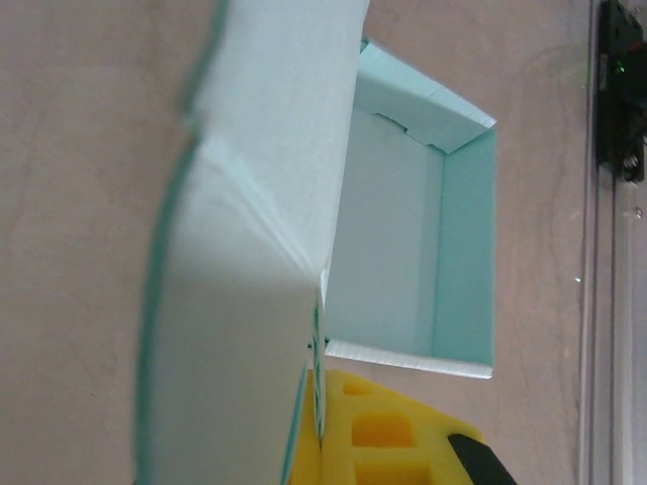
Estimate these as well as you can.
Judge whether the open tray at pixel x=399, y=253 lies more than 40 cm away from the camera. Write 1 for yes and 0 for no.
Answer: 0
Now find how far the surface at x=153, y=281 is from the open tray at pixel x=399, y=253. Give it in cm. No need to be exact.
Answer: roughly 14 cm
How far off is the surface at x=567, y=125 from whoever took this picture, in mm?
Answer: roughly 360 mm
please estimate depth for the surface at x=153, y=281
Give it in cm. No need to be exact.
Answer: roughly 17 cm
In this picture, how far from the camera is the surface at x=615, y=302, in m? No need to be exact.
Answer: roughly 0.36 m
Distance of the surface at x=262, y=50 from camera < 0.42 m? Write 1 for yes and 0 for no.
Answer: 1
